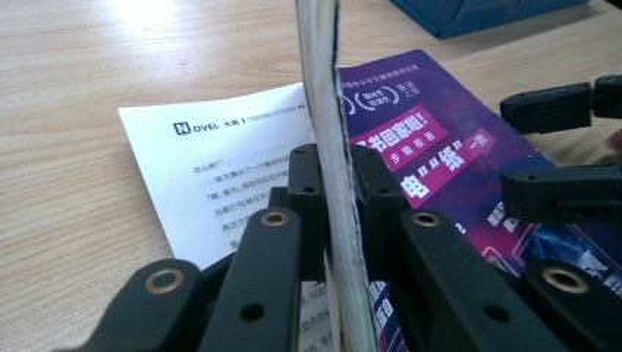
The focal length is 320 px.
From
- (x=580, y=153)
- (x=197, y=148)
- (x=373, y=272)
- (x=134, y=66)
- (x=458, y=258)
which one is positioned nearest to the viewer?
(x=458, y=258)

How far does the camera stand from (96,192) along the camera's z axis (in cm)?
12.4

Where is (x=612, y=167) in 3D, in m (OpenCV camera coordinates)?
(0.112, -0.003, 0.117)

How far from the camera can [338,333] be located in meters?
0.082

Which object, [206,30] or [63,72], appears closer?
[63,72]

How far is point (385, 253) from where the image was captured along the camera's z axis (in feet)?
0.265

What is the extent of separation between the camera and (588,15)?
1.085 ft

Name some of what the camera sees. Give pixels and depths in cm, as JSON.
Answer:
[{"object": "white printed page", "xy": [222, 163], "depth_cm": 14.2}, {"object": "purple cover", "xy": [442, 140], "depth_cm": 16.3}]

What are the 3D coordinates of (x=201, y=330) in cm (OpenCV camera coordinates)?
(-2.1, 3.0, 6.1)

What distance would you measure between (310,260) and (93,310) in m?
0.076

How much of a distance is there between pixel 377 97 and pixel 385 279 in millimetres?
116

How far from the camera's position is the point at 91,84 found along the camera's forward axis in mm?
155

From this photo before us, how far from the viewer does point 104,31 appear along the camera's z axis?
0.178 m

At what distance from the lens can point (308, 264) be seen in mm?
81

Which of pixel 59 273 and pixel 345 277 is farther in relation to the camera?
pixel 59 273

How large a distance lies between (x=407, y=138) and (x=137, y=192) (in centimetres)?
12.4

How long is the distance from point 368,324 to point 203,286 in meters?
0.038

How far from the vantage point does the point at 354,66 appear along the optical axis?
18.7cm
